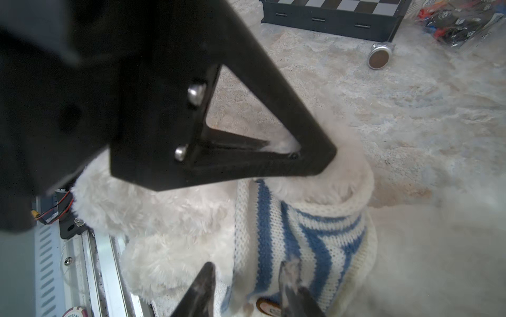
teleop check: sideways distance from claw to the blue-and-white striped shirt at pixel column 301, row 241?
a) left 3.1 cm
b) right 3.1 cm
b
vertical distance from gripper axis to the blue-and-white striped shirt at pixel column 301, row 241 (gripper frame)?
Up 1.6 cm.
